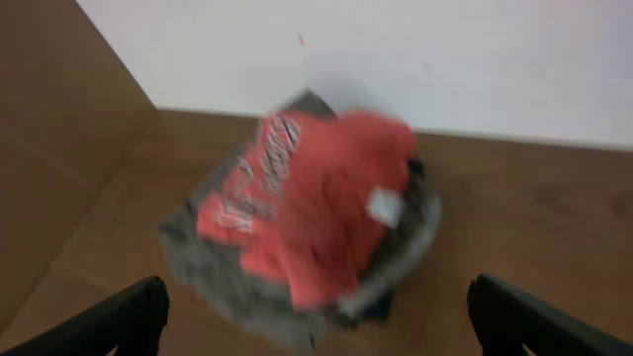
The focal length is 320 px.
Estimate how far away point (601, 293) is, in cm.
38.7
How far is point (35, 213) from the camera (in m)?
0.47
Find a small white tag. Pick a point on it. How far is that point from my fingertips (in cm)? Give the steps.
Where the fingertips would meet: pixel (316, 291), depth ≈ 9.5 cm
Small white tag: pixel (386, 204), depth ≈ 36.6 cm
Forward = object depth − fingertip depth = 36.6 − 9.5 = 27.1 cm
Right of the fingertips ≈ 7.7 cm
Down from the fingertips ≈ -0.4 cm
Straight-line distance = √(forward² + right² + down²) = √(27.1² + 7.7² + (-0.4)²) = 28.2 cm
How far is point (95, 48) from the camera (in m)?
0.52
